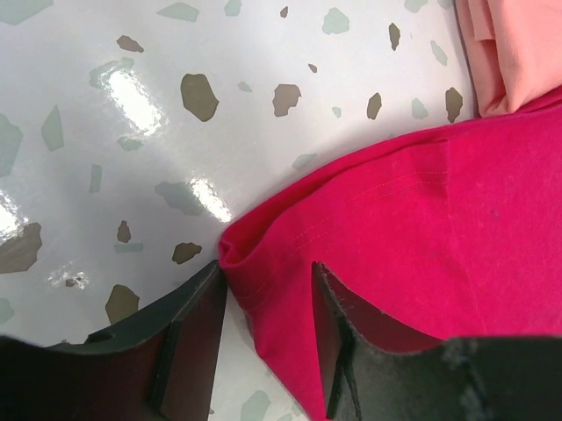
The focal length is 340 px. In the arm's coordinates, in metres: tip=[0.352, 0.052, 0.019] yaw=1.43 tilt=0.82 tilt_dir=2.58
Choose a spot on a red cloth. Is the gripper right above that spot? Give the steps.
Red cloth: pixel (435, 223)
Where the gripper would land: (264, 267)
Offset right in the image ~ 0.105 m
Offset up in the image ~ 0.014 m
Image right, in the arm's axes = (cos(yaw), sin(yaw)) = (cos(1.43), sin(1.43)) = (0.140, 0.990)
Image up, in the arm's axes = (-sin(yaw), cos(yaw)) = (-0.990, 0.140)
Move = offset right * image right + offset up * image up = 0.105 * (0.140, 0.990) + 0.014 * (-0.990, 0.140) = (0.001, 0.106) m
Goal = tip + move = (0.352, 0.052) + (0.001, 0.106) = (0.353, 0.158) m
Distance to move = sqrt(0.001**2 + 0.106**2) = 0.106 m
Lined up (within 0.02 m)? 0.106 >= 0.02, so no
